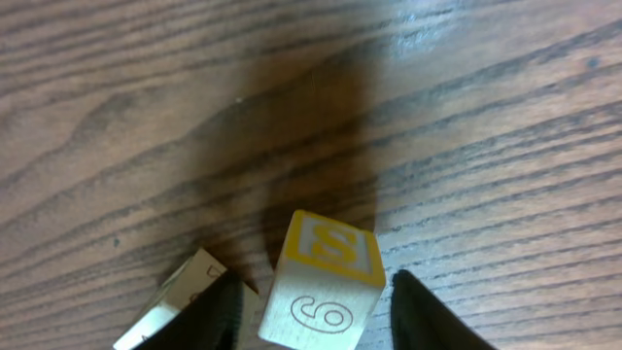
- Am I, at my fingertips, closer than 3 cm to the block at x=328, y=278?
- Yep
